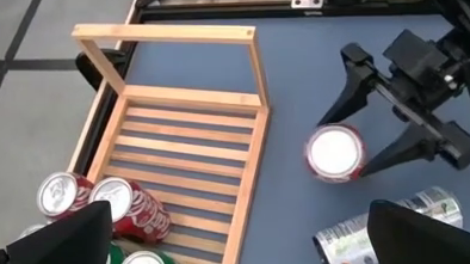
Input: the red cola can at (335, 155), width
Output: 0.066 m
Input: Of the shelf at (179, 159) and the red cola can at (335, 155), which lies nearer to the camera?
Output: the red cola can
